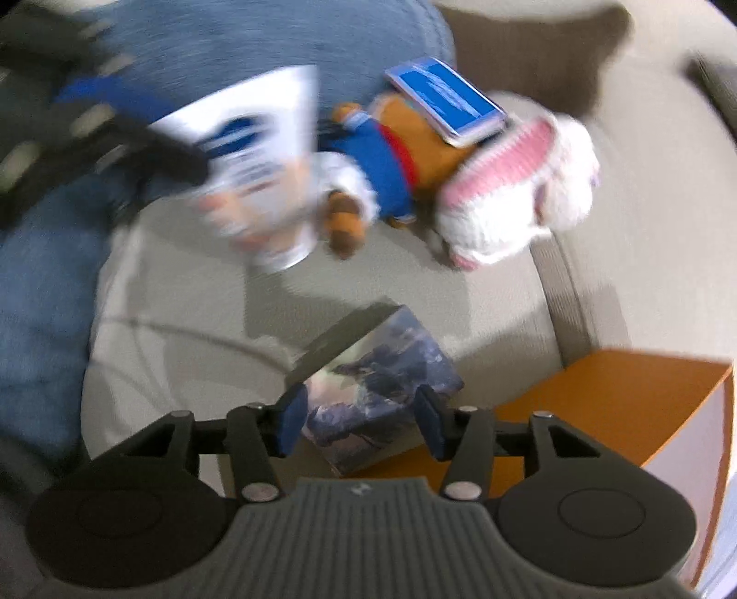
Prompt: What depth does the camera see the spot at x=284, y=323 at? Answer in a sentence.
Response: The spot at x=284, y=323 appears at a camera distance of 20.7 cm.

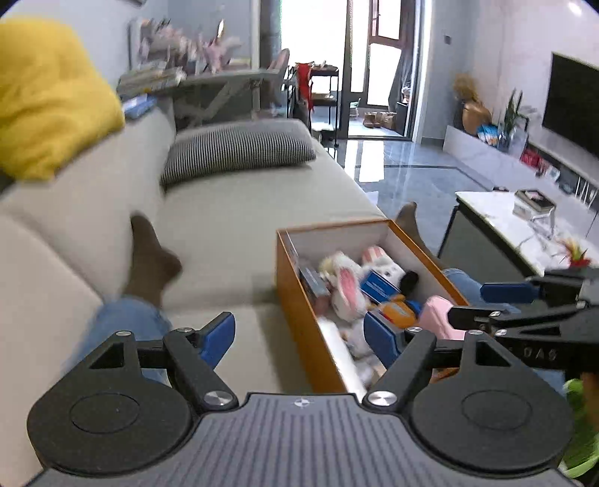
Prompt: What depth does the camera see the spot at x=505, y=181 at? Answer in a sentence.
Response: The spot at x=505, y=181 appears at a camera distance of 182.1 cm.

